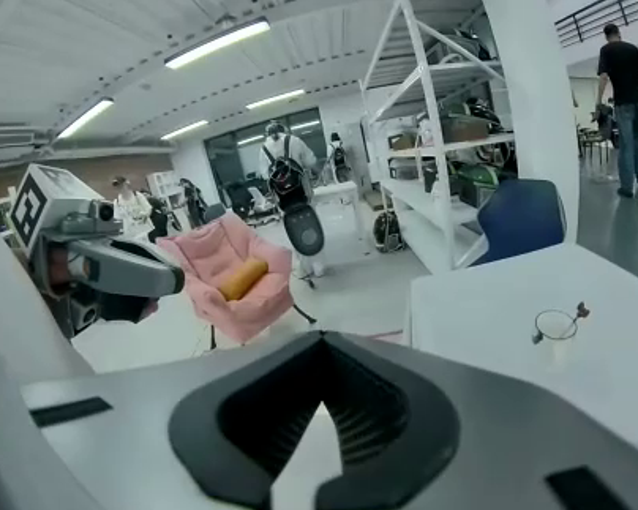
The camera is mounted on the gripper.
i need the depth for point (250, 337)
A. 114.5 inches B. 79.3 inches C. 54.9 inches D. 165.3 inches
C
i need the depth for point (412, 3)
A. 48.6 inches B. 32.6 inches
B
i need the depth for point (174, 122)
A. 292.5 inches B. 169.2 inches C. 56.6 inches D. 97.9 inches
B
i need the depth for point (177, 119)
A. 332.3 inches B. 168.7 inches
B
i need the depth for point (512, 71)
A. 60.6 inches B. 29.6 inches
B
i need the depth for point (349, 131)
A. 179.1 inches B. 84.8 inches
A
